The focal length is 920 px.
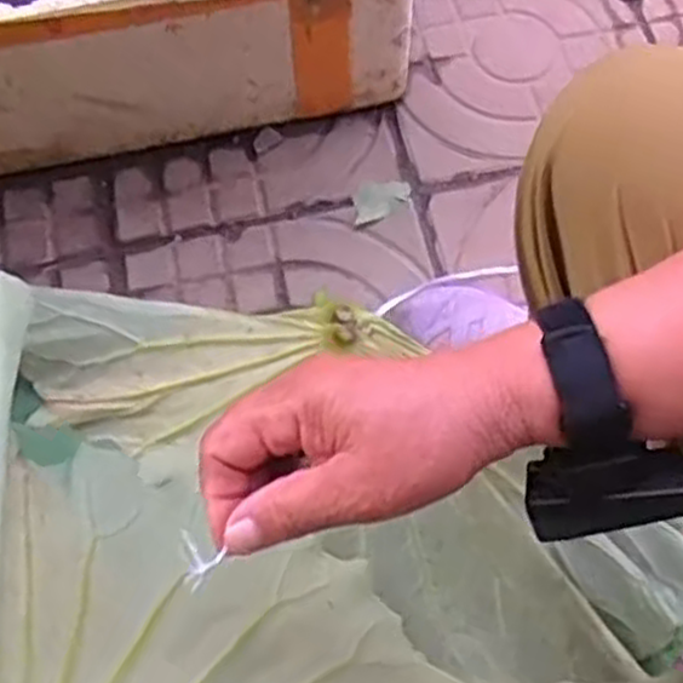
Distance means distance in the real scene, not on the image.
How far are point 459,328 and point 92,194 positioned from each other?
16.85 inches

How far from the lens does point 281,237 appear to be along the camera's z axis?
37.42 inches

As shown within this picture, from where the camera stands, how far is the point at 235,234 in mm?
962

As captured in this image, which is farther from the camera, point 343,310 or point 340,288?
point 340,288

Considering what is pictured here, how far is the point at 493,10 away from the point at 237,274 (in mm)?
475

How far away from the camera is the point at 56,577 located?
48.7 centimetres

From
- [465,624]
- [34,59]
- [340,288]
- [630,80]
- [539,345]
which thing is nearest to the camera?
[539,345]

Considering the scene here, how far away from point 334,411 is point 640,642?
0.49 metres

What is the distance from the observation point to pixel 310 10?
842 millimetres

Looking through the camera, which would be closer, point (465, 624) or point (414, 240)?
point (465, 624)

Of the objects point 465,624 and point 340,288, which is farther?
point 340,288

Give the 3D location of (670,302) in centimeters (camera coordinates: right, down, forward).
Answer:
(13.0, -1.6, 35.6)

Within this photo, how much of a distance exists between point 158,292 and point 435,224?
11.55 inches

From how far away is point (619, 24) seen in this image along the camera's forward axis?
1092 mm

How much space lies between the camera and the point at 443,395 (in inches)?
14.55

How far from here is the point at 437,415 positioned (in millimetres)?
365

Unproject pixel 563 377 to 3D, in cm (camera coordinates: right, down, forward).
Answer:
(8.8, 1.4, 36.1)

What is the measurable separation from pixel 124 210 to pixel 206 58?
0.19 m

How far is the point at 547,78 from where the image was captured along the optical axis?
1039 mm

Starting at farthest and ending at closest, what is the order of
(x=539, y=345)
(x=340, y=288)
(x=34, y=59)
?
(x=340, y=288) → (x=34, y=59) → (x=539, y=345)

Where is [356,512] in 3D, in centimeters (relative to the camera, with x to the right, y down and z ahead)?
(0.6, 6.7, 36.9)

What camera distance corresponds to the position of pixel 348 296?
0.93 meters

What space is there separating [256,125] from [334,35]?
148mm
